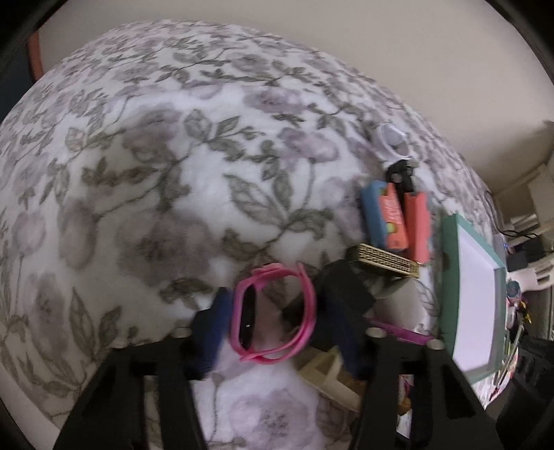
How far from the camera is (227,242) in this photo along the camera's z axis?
147 mm

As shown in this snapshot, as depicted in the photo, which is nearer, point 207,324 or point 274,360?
point 207,324

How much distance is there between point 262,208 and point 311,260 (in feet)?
0.180

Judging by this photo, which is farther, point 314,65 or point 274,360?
point 314,65

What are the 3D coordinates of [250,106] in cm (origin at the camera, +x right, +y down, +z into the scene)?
(-2.8, -14.2, 19.6)

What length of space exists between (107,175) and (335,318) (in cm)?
19.7

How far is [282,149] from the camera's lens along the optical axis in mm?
187

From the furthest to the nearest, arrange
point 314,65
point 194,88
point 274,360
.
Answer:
point 314,65, point 194,88, point 274,360

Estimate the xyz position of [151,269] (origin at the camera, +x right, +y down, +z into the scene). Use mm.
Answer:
(-84, 21, 125)

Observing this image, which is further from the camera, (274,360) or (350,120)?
(350,120)

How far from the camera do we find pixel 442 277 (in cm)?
20.6

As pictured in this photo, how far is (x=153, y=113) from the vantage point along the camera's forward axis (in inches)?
6.35

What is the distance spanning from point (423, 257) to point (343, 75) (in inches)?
13.29

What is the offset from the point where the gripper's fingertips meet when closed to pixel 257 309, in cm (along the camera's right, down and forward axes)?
(-1.3, 1.4, 0.8)

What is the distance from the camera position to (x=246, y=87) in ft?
0.641

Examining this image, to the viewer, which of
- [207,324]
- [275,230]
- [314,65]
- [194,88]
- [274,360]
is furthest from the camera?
[314,65]

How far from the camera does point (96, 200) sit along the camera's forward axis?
12.3 centimetres

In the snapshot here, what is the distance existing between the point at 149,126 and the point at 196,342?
0.627 ft

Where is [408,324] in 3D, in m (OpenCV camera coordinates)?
(0.109, 0.072, 0.140)

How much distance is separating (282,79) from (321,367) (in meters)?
0.323

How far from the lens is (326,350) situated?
0.398ft

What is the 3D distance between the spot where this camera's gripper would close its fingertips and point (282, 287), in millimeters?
18

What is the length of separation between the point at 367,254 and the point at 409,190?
9.8cm

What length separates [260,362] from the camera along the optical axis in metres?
0.110

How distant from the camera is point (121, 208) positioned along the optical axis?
12.9 centimetres

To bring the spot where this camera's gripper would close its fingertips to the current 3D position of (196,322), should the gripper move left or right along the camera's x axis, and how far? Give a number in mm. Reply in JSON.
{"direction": "left", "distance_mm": 35}

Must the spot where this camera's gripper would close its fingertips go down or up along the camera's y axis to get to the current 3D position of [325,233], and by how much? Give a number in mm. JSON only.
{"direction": "up", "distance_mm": 38}
